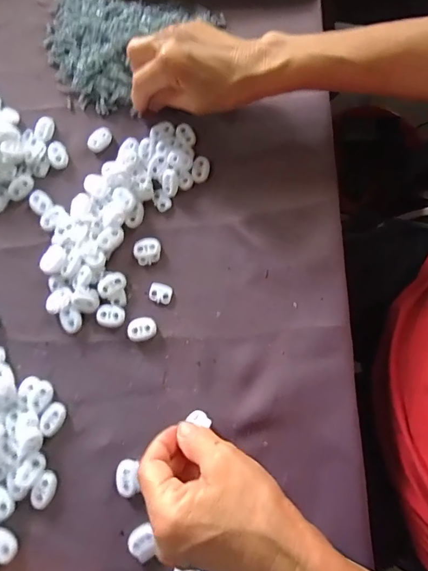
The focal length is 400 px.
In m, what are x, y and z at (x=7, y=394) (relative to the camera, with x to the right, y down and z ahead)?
(-0.152, 0.076, 0.359)

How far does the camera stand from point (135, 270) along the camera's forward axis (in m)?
0.354

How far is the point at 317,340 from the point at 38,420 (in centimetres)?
22.4

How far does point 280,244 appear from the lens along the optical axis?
33.4cm

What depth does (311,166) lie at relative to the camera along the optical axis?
332 mm

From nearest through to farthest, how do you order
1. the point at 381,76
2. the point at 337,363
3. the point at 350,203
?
the point at 381,76 → the point at 337,363 → the point at 350,203

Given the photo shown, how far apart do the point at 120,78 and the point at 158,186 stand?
111 mm

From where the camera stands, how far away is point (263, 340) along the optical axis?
33.1 centimetres

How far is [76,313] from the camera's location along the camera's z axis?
35.8 cm

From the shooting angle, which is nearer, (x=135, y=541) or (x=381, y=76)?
(x=381, y=76)

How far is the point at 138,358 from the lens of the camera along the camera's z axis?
1.146ft

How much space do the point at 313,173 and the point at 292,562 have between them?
10.58 inches

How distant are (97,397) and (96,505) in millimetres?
77

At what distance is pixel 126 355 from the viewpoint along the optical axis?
0.351 meters

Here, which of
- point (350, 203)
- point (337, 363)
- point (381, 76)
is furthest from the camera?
point (350, 203)

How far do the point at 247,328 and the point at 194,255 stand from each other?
2.97 inches

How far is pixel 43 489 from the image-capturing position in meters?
0.353

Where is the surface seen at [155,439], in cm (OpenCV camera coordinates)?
(-3.4, 10.1, 31.1)

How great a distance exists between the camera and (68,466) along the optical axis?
1.176 ft

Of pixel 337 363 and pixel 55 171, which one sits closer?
pixel 337 363

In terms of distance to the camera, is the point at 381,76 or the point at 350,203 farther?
the point at 350,203

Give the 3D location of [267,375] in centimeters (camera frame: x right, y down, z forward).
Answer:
(4.7, 6.6, 32.8)

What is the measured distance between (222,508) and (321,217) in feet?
0.710
